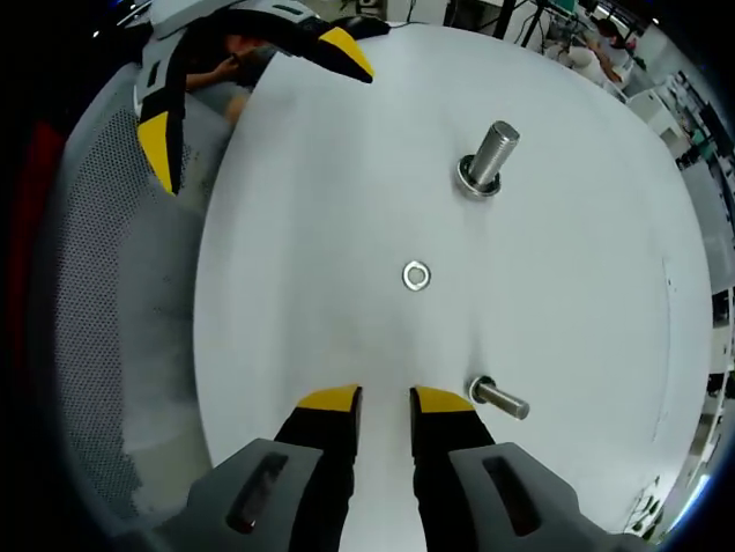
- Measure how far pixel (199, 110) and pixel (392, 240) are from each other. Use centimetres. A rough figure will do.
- 24 centimetres
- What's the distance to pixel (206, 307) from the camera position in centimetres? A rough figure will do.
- 16 centimetres
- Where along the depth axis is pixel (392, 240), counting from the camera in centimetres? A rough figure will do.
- 17 centimetres
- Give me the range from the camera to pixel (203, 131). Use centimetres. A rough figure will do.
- 18 centimetres
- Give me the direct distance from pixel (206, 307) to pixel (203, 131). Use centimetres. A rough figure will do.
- 18 centimetres
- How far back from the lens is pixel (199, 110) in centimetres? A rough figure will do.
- 16 centimetres
